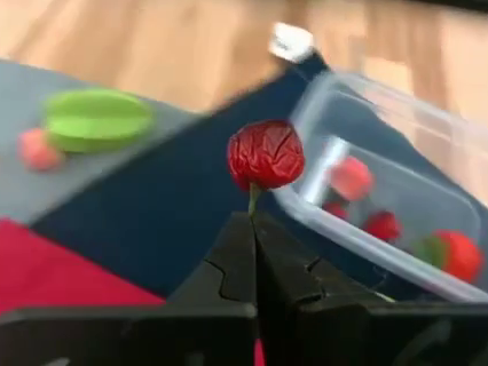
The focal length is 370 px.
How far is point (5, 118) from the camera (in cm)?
29.6
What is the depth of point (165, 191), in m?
0.271
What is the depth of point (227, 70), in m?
0.337
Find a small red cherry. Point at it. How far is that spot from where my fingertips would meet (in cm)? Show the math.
Where the fingertips would meet: pixel (250, 226), depth ~ 10.9 cm
Small red cherry: pixel (266, 153), depth ~ 11.0 cm
Ahead = object depth - fingertip depth = 11.0 - 10.9 = 0.1 cm
Right of the fingertips ~ 0.5 cm
Down from the fingertips ~ -2.1 cm
Total distance = sqrt(ahead**2 + right**2 + down**2) = sqrt(0.1**2 + 0.5**2 + (-2.1)**2) = 2.2 cm
